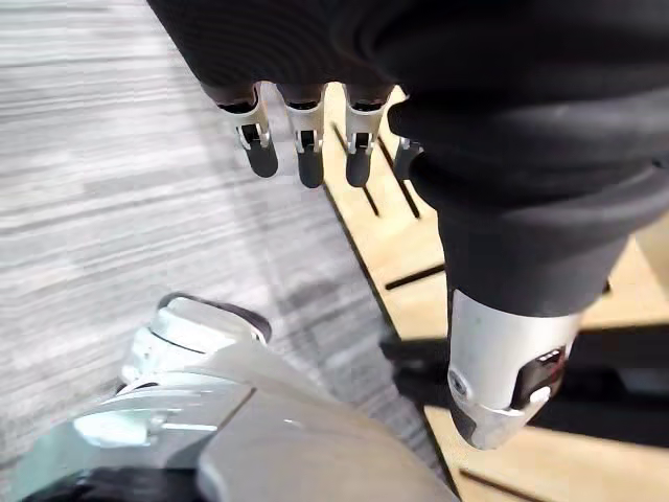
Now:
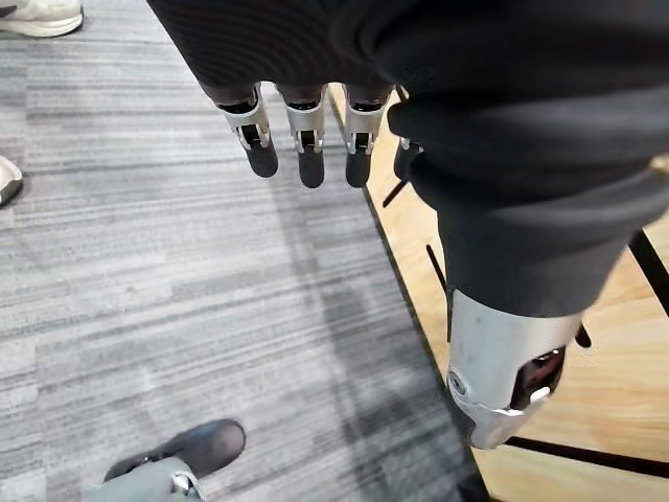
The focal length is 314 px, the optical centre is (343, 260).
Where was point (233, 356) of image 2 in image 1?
[146, 250]
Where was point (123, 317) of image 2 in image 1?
[14, 218]
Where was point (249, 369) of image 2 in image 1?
[166, 262]
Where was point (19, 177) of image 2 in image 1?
out of view
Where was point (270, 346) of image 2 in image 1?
[186, 241]
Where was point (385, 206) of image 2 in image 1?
hidden
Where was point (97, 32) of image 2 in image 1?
out of view
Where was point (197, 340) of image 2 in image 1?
[102, 237]
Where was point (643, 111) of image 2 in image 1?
on the gripper
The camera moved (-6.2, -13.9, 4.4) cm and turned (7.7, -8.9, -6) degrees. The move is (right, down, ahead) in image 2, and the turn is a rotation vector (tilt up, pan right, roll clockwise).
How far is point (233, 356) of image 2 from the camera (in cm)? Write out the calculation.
Match in image 1: (146, 250)
Lens distortion: small
Without the rotation = (146, 250) rotated by (-7.7, 8.9, 6) degrees = (208, 275)
Disparity in y = 275 − 356 = -81 px
Pixels from centre = 275 − 260 = 15 px
Depth = (focal length × move down − pixels from centre × move ahead) ÷ disparity = (314 × (-13.9) − 15 × 4.4) ÷ (-81) = (-4364.6 − 66) ÷ (-81) = -4430.6 ÷ (-81) = 54.7 cm
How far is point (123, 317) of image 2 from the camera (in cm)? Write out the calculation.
Match in image 1: (14, 218)
Lens distortion: small
Without the rotation = (14, 218) rotated by (-7.7, 8.9, 6) degrees = (109, 236)
Disparity in y = 236 − 317 = -81 px
Pixels from centre = 236 − 260 = -24 px
Depth = (focal length × move down − pixels from centre × move ahead) ÷ disparity = (314 × (-13.9) − (-24) × 4.4) ÷ (-81) = (-4364.6 − (-105.6)) ÷ (-81) = -4259 ÷ (-81) = 52.6 cm
